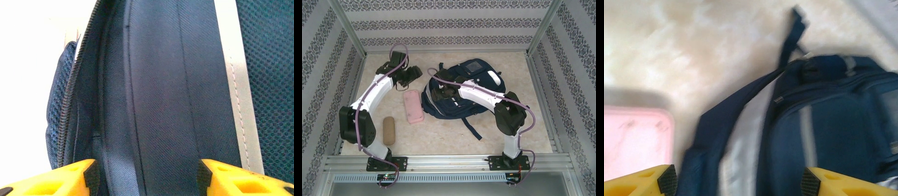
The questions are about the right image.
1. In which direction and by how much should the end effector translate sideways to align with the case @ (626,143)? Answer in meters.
My estimate is 0.11 m to the left.
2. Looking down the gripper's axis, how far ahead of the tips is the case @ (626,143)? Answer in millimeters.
Close to 86 mm.
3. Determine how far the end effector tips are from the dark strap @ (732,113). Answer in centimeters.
My estimate: 13 cm.
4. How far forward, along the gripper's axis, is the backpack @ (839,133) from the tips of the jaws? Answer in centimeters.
I'd say 14 cm.
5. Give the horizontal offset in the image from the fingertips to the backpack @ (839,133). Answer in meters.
Roughly 0.13 m to the right for the backpack @ (839,133).
